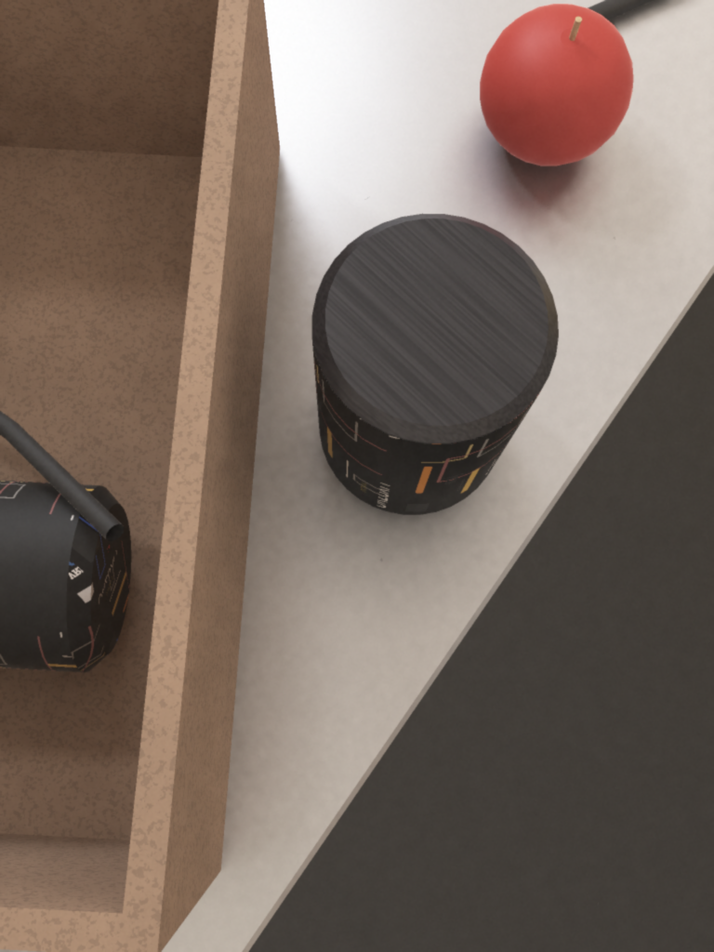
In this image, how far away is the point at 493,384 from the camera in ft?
0.87

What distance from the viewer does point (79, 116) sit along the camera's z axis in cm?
37.9

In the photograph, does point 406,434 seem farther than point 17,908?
Yes

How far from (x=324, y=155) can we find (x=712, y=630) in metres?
0.98

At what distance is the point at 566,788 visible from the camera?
1145 mm

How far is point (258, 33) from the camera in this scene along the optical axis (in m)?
0.31

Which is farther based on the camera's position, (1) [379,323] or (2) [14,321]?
(2) [14,321]

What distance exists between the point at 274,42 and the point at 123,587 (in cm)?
25.9

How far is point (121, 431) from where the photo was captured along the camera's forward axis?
1.219 feet

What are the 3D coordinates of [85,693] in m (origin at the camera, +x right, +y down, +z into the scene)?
(-0.103, 0.082, 0.346)

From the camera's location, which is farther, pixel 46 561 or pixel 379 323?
pixel 46 561

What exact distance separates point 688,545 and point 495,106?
965mm

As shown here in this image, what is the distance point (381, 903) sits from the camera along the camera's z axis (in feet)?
3.64

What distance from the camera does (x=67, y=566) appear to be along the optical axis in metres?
0.29

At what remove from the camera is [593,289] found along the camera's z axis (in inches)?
15.50

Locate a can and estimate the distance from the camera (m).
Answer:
(428, 358), 0.267 m

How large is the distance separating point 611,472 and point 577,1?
2.886ft

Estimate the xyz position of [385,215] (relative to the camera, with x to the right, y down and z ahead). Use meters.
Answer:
(0.012, -0.114, 0.401)
